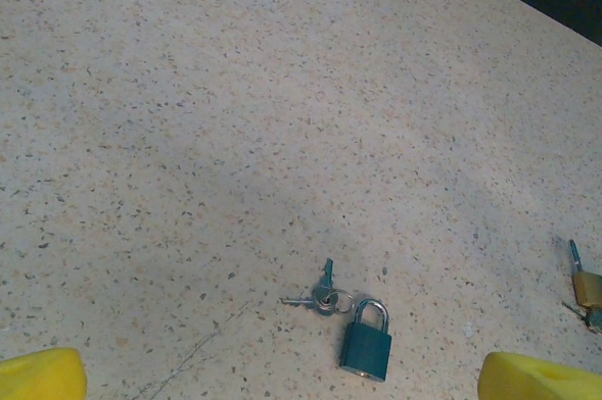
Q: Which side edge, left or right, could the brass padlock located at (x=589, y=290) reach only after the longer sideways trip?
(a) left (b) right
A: a
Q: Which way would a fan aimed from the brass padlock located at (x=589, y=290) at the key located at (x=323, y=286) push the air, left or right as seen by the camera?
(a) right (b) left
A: b
